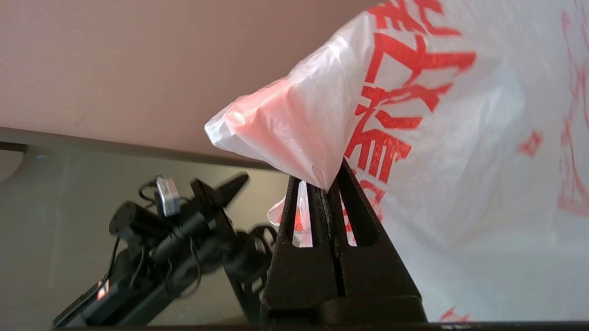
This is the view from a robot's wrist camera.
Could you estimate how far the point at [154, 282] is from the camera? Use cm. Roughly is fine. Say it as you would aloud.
Forty-six centimetres.
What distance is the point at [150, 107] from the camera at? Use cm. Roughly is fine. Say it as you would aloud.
Fifty-two centimetres.
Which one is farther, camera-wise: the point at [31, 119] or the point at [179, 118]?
The point at [179, 118].
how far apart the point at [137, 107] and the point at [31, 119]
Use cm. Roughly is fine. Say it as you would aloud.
Fourteen centimetres.
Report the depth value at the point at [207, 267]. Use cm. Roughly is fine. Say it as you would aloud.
Forty-eight centimetres.
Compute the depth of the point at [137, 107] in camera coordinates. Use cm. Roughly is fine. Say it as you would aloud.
Fifty-one centimetres.
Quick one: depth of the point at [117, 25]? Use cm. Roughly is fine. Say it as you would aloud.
Forty-four centimetres.
